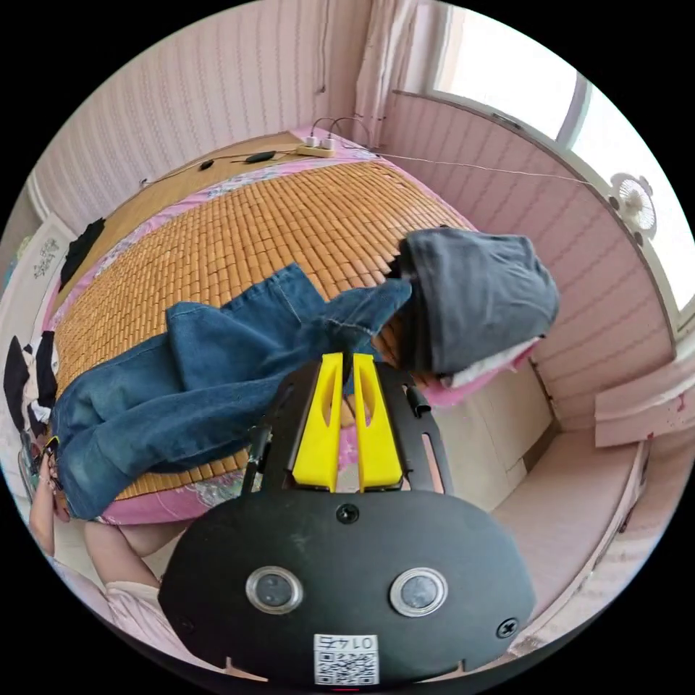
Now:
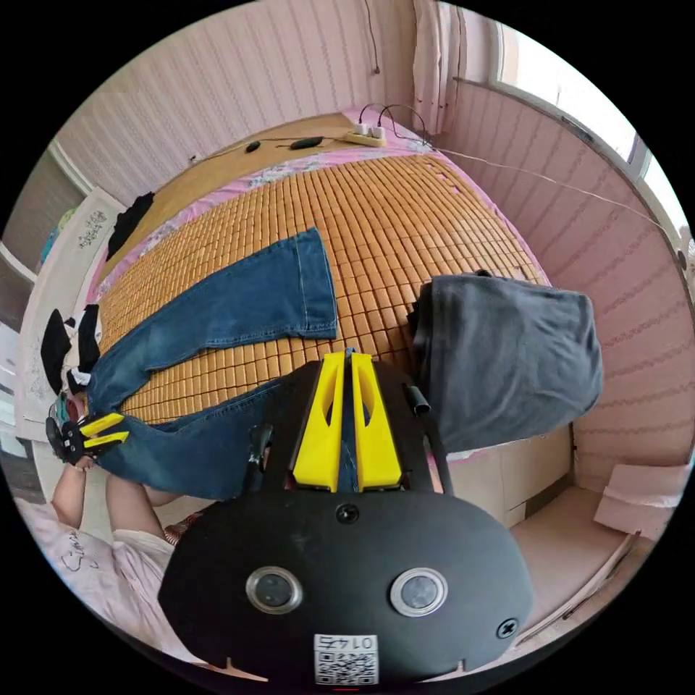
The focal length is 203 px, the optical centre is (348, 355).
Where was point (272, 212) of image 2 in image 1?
[238, 213]
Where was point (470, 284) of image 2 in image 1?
[436, 233]
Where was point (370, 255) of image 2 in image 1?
[340, 237]
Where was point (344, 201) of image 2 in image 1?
[306, 199]
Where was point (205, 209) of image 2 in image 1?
[164, 221]
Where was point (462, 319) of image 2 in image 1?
[437, 255]
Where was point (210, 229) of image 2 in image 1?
[173, 236]
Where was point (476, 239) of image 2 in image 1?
[425, 220]
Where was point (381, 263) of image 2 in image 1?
[351, 242]
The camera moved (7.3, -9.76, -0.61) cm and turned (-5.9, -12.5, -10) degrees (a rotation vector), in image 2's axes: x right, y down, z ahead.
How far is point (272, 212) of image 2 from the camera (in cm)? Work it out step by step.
In image 1: (238, 213)
Lens distortion: too large to triangulate
Depth by eye ≈ 45.9 cm
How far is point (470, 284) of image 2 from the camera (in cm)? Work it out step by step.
In image 1: (436, 233)
Lens distortion: too large to triangulate
Depth by eye ≈ 21.7 cm
